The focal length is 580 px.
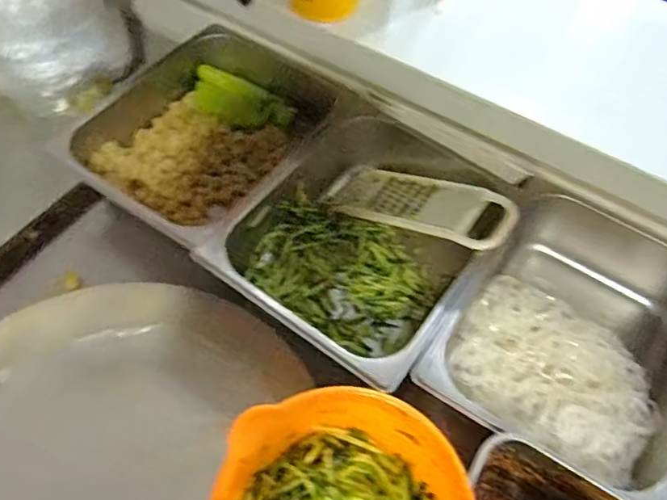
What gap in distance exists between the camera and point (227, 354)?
0.666 meters

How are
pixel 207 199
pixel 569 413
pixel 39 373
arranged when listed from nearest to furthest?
pixel 569 413
pixel 39 373
pixel 207 199

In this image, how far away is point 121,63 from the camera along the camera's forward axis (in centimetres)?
81.0

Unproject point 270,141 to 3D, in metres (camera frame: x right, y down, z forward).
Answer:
(-0.088, -0.153, 0.821)

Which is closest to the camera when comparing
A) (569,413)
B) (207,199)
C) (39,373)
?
(569,413)

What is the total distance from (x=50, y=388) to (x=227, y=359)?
0.188 meters

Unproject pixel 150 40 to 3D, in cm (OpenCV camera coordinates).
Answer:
(-32.1, -36.9, 103.6)

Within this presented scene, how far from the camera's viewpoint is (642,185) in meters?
0.808

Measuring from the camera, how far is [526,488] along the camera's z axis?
0.551 meters

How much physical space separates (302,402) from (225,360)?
25.0 cm

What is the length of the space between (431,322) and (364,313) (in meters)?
0.126

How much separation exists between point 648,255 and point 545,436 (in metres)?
0.288

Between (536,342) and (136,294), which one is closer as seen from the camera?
(536,342)

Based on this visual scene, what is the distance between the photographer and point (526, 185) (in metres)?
0.735

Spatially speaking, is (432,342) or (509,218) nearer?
(432,342)

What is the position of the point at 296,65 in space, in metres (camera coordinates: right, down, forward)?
(-0.051, -0.260, 0.816)

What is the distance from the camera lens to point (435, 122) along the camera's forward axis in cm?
78.2

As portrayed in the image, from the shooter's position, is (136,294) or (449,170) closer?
(136,294)

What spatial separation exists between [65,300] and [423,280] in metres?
0.432

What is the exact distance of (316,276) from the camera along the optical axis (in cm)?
72.5

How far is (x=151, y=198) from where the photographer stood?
31.03 inches

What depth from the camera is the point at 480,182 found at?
0.778m

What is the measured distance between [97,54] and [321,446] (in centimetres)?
59.9
